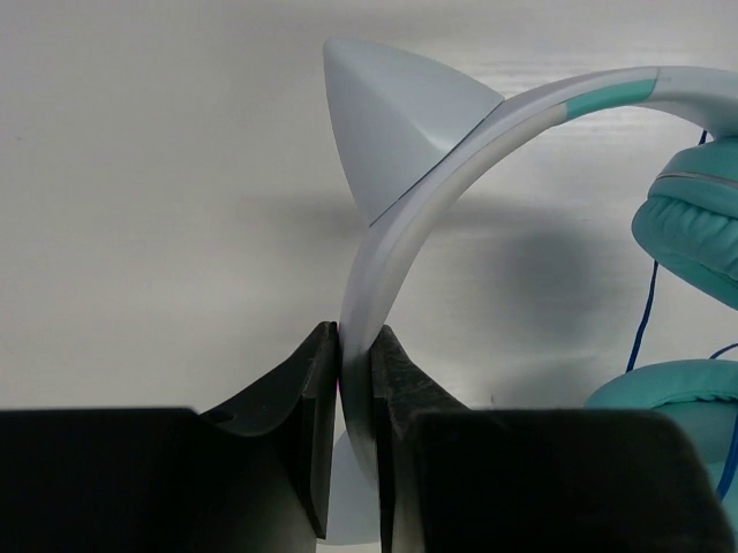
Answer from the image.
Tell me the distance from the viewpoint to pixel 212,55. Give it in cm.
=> About 25.1 cm from the camera.
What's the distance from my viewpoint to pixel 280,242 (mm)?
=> About 263 mm from the camera.
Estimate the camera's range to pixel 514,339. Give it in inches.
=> That's 10.4 in.
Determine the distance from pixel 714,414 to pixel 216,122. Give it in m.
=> I get 0.271 m.
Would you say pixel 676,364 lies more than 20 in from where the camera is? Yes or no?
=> no
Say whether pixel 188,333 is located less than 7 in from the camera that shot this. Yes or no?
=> no
